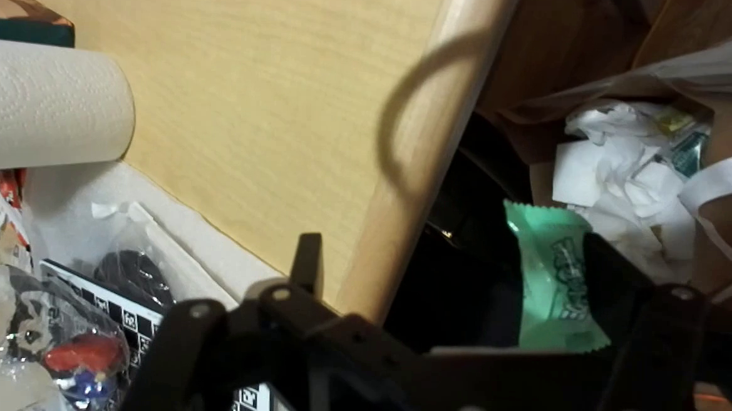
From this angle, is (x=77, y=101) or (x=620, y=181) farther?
(x=620, y=181)

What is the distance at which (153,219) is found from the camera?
0.42m

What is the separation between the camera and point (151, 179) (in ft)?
1.43

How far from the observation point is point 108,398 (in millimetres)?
434

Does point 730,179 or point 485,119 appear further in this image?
point 485,119

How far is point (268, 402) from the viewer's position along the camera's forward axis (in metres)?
0.35

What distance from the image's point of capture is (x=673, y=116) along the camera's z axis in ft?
1.70

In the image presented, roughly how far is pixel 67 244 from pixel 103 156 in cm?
11.8

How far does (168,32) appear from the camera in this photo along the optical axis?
0.39 metres

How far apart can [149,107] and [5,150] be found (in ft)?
0.38

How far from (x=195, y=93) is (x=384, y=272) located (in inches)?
8.63

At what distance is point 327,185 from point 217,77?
135 mm

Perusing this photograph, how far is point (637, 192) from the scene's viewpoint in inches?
18.41

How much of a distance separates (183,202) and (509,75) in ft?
2.87

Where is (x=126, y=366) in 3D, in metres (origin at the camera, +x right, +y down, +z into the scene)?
(-0.224, 0.151, 0.428)

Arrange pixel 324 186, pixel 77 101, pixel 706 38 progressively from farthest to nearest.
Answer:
pixel 706 38, pixel 77 101, pixel 324 186

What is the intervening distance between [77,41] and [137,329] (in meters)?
0.31

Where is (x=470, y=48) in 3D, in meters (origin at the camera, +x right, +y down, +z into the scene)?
(0.056, -0.084, 0.245)

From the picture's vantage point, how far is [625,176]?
488mm

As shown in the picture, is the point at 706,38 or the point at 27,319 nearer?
the point at 27,319

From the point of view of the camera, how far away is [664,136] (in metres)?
0.50

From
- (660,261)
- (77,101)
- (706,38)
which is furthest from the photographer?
(706,38)

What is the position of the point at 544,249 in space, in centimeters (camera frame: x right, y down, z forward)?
(5.9, 1.4, 15.1)
